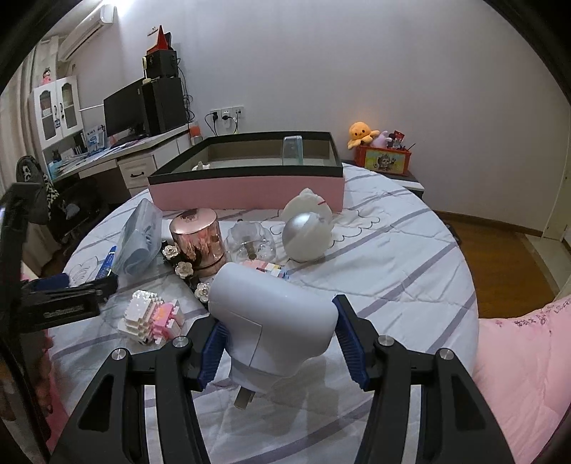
Taking depth into account, the white plug adapter @ (271,321) and the rose-gold canister @ (198,239) are 12.0cm apart.
Looking at the rose-gold canister and the white plug adapter, what sits nearer the lens is the white plug adapter.
Along its longest axis, the rose-gold canister measures 6.6cm.
